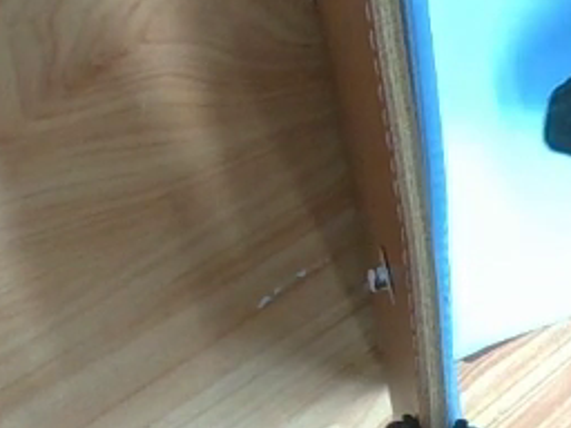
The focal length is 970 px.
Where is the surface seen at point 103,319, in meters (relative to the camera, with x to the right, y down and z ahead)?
(-0.031, 0.019, 0.176)

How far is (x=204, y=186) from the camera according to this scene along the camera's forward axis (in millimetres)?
183

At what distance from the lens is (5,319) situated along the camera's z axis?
0.168 meters

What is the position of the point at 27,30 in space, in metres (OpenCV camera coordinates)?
(-0.039, -0.028, 0.164)

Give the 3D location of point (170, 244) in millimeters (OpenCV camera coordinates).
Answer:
(-20, 6, 182)

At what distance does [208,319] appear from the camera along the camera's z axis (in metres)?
0.188

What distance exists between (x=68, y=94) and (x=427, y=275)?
0.075m

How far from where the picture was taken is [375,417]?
21.4 centimetres

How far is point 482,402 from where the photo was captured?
231 millimetres

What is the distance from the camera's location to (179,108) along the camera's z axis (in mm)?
179

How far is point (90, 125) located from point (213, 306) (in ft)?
0.133

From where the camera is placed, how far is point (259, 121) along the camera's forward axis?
187 mm

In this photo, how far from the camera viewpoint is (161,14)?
6.88 inches

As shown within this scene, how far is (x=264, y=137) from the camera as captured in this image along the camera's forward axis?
189mm
